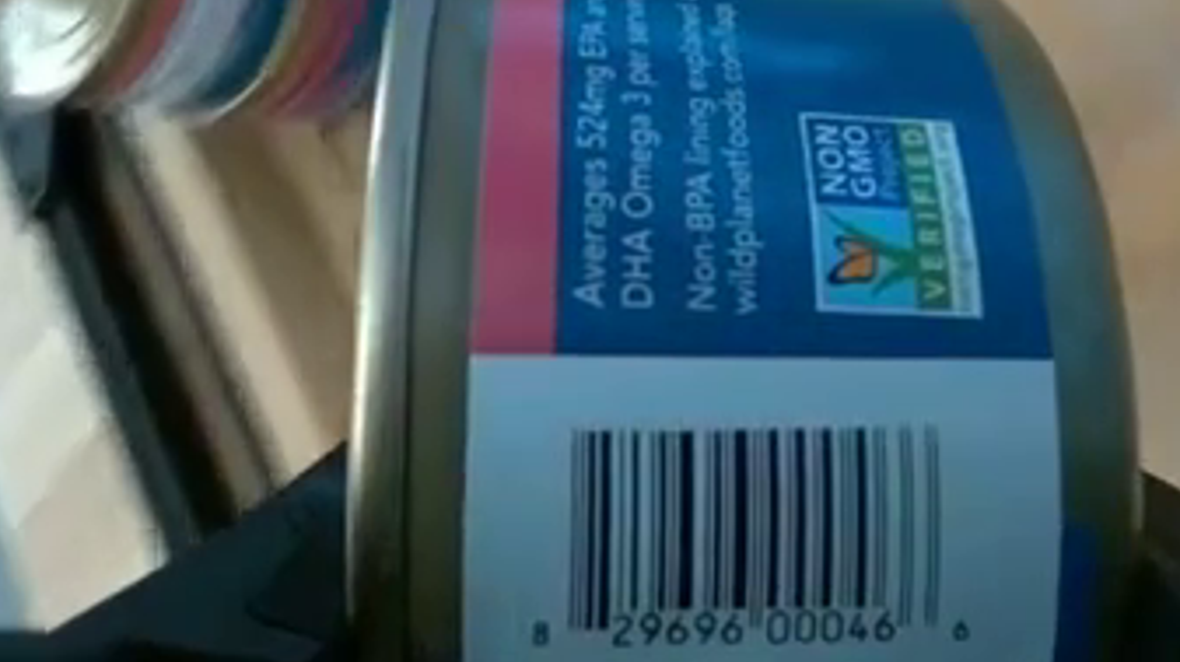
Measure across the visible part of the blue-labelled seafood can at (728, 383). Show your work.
Actual size ≈ 4.7 cm
Endpoints: (362, 383), (1129, 383)
Apparent size = 1129 - 362 = 767 px
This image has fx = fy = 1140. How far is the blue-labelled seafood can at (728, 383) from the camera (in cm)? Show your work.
Distance = focal length · actual size / apparent size = 1140 · 4.7 / 767 = 7.0 cm
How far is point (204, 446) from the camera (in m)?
0.334
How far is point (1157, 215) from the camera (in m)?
0.181
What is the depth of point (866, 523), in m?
0.066
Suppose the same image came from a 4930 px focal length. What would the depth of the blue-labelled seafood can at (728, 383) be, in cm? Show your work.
Distance = focal length · actual size / apparent size = 4930 · 4.7 / 767 = 30.2 cm
